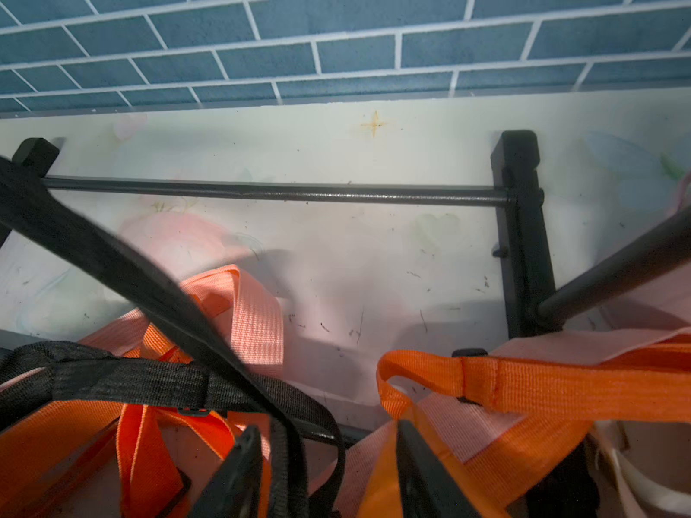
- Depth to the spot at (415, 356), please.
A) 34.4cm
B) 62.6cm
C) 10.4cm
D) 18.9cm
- D) 18.9cm
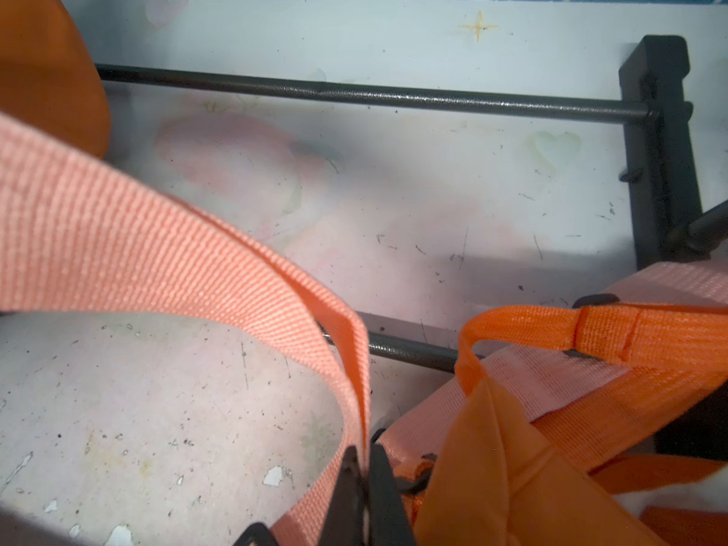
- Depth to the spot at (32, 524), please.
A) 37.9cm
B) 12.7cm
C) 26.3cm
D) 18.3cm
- D) 18.3cm
